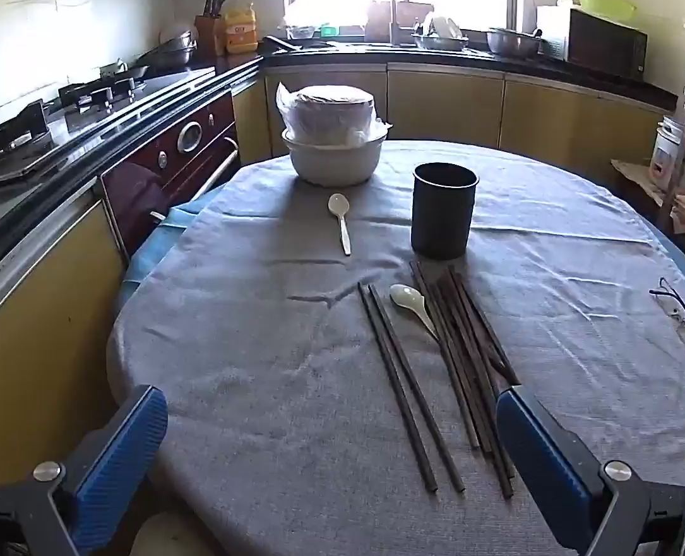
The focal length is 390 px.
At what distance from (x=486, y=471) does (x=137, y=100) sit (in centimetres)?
79.3

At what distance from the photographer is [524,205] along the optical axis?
603 mm

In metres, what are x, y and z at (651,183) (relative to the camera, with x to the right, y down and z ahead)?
(1.127, -0.338, 1.044)

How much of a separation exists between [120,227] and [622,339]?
0.671m

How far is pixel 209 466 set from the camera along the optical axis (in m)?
0.269

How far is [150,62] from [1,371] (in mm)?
1408

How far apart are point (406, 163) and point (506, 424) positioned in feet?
2.332

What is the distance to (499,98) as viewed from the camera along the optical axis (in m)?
1.202

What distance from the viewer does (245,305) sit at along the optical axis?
0.422 metres

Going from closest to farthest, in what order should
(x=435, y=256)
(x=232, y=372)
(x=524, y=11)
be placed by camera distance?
(x=232, y=372)
(x=435, y=256)
(x=524, y=11)

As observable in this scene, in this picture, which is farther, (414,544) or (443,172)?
(443,172)

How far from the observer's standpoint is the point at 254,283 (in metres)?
0.452

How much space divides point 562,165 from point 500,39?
0.629 metres

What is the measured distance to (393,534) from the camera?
227 millimetres

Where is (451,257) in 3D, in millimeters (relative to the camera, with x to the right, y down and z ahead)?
(139, -26, 480)

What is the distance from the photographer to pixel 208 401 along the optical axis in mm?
320

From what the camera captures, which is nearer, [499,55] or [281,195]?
[281,195]

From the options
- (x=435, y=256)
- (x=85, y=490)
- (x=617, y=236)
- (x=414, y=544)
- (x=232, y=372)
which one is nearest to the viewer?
(x=85, y=490)

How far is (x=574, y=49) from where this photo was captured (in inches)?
46.27

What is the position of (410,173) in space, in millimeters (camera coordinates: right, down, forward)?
(129, -197, 704)

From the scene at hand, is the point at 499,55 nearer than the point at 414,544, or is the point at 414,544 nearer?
the point at 414,544

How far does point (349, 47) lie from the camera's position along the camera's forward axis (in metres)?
1.297

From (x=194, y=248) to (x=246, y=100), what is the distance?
0.738 metres
